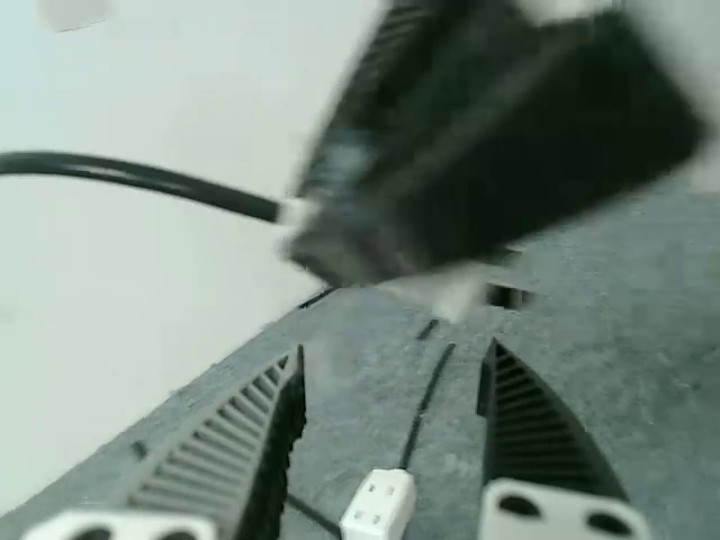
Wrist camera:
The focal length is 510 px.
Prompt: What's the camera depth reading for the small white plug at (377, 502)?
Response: 30.3 centimeters

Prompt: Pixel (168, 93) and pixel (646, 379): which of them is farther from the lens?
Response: Pixel (168, 93)

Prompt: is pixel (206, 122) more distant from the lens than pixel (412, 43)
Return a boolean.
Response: True

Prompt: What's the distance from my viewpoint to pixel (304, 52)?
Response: 49.3 centimeters

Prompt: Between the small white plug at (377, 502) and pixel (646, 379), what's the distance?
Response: 19.6 centimeters

